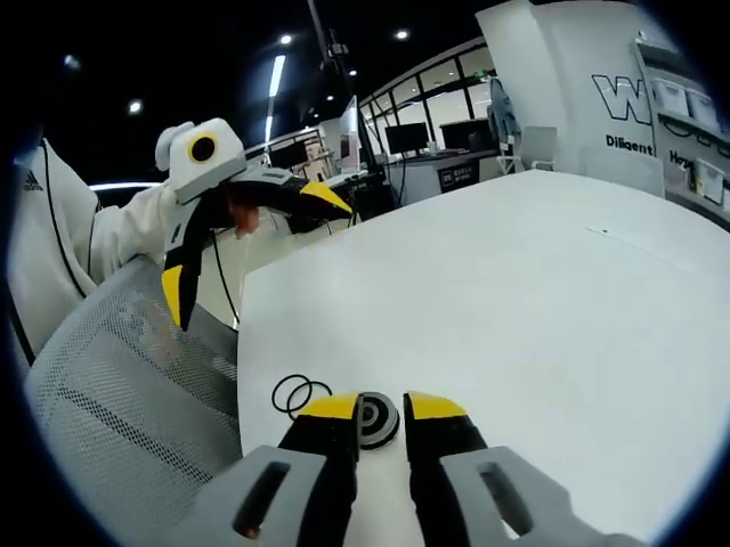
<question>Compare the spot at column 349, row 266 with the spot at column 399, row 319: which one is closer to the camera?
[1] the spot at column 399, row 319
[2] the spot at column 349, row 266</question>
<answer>1</answer>
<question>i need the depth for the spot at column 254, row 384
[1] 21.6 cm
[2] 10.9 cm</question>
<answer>1</answer>
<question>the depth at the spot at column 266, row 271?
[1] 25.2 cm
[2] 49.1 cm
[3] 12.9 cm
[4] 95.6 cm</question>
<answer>2</answer>
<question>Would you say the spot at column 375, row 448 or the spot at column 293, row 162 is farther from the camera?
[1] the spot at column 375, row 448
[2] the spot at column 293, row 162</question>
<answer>2</answer>
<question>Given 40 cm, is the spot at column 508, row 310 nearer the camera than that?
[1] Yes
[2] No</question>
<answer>1</answer>
